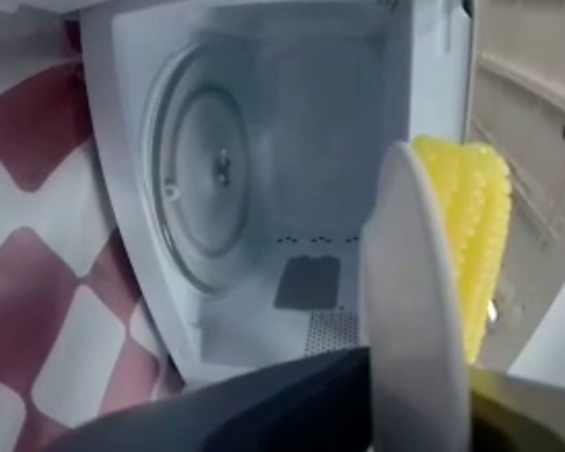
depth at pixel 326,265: 411 mm
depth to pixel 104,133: 201 mm
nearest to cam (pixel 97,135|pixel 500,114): Pixel 97,135
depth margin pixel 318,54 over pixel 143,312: 81 mm
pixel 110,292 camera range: 246 mm
